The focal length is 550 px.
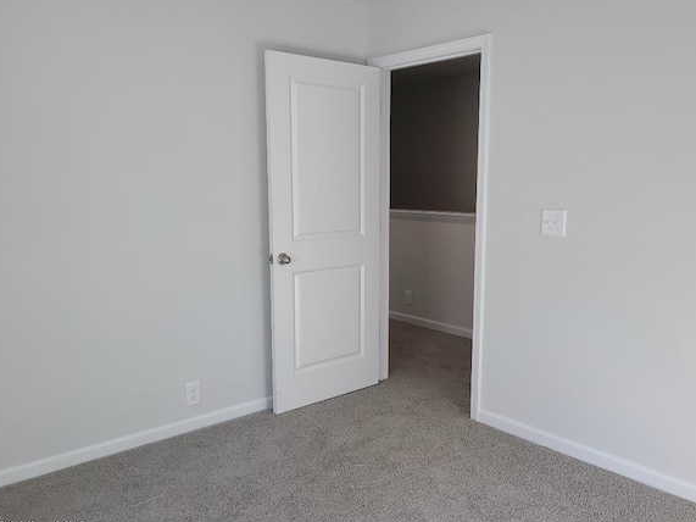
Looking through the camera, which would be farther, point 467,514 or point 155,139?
point 155,139

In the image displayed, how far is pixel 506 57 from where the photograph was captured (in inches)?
105

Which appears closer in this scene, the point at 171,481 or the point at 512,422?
the point at 171,481

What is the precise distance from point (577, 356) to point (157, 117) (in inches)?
89.7

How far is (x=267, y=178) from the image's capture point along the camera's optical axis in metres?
2.99

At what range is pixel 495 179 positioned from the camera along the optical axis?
2.78 m

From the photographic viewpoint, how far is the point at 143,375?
8.90 ft

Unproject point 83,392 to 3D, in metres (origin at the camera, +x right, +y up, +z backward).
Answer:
(-1.22, -0.60, -2.53)

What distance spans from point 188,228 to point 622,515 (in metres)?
2.30

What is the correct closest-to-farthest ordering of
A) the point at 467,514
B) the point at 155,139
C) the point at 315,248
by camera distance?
the point at 467,514 < the point at 155,139 < the point at 315,248

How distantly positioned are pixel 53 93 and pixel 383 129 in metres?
1.83

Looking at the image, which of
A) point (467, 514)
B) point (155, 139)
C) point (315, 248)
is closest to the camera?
point (467, 514)

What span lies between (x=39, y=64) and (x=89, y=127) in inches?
11.9

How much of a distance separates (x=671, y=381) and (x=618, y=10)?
155 cm

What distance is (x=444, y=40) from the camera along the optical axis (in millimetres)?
2923

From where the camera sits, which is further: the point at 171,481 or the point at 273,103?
the point at 273,103

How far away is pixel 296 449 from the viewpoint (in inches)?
105

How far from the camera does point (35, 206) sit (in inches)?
91.5

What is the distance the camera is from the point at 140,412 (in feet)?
8.95

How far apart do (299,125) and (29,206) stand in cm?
135

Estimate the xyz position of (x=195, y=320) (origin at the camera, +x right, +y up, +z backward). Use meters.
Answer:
(-0.79, -0.31, -2.86)

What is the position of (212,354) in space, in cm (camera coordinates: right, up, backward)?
(-73, -50, -294)

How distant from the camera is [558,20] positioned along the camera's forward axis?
2446mm
